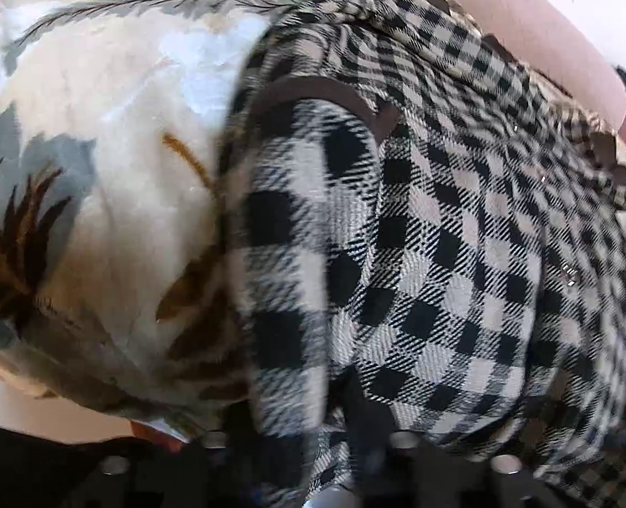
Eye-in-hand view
### What's the camera depth reading for point (270,126)?
(1) 9 centimetres
(2) 14 centimetres
(1) 9 centimetres

### How far away from the viewer does point (592,319) sit?
(1) 8 centimetres
(2) 15 centimetres
(2) 15 centimetres

### Between point (437,416) and point (184,20), what's the distance?
(1) 24 centimetres
(2) 15 centimetres
(1) 24 centimetres

### For point (381,11) and point (184,20), whose distance to the camera is larger?
(1) point (184,20)
(2) point (381,11)
(2) point (381,11)

### What's the camera depth reading for point (564,275)?
(1) 15 centimetres
(2) 8 centimetres
(3) 4 centimetres
(1) 15 centimetres

